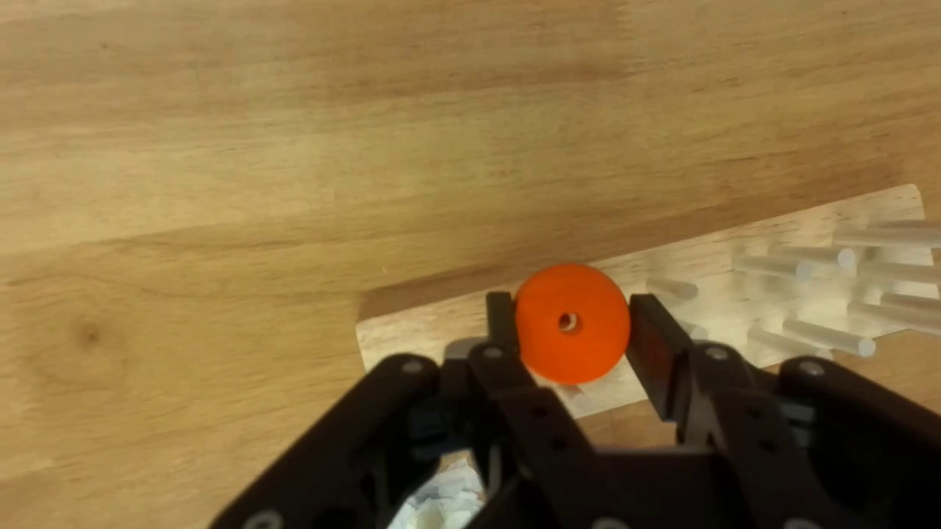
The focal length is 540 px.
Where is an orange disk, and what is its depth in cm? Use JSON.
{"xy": [573, 317], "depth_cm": 16.3}
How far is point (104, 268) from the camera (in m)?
0.19
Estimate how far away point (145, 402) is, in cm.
19.1
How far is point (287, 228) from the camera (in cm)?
19.2
